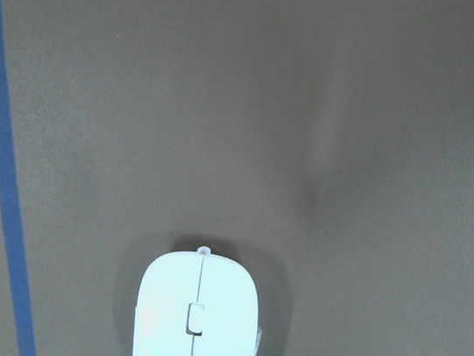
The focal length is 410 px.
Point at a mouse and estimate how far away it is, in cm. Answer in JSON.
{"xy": [197, 307], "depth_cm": 18.6}
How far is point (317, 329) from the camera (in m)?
0.21
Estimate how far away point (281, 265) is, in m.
0.20
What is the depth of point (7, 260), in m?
0.21
